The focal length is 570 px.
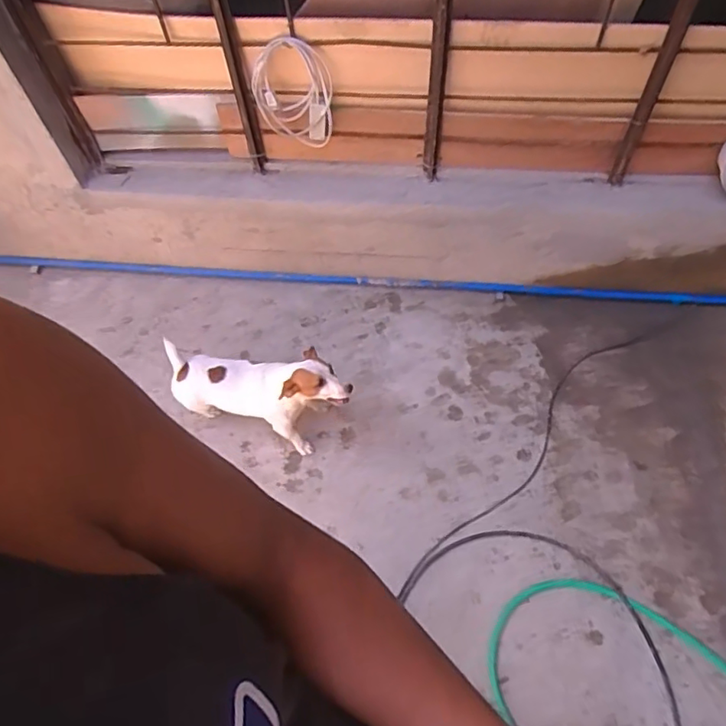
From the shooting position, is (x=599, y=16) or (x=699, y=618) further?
(x=699, y=618)

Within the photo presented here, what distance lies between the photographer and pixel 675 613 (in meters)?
1.384

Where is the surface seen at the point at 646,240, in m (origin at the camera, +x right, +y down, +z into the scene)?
(0.844, -0.371, 1.658)

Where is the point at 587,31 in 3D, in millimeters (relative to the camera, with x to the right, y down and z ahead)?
(514, -760, 1244)

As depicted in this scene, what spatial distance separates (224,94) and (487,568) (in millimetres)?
1420

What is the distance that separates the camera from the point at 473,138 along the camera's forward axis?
1535 millimetres

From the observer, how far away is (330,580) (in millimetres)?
394

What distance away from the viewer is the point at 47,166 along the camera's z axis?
1.616m

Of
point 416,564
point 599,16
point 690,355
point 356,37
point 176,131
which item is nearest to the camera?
point 599,16

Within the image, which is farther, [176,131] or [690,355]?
[690,355]

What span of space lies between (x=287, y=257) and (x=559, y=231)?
861 mm

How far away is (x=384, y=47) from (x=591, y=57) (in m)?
0.493

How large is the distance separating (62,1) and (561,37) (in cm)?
117.5

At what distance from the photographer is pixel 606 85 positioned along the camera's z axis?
134.6cm

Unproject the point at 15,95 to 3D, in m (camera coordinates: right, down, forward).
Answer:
(-0.874, -0.681, 1.396)

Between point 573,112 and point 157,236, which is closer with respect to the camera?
point 573,112

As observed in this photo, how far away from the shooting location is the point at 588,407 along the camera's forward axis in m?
1.687

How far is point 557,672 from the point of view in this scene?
1.334 m

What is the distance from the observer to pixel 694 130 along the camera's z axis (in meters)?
1.406

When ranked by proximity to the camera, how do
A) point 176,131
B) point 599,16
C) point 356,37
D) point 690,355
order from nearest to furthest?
point 599,16, point 356,37, point 176,131, point 690,355

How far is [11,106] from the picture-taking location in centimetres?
142.3

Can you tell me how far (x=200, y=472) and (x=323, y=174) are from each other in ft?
4.862

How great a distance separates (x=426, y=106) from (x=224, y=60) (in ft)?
1.743
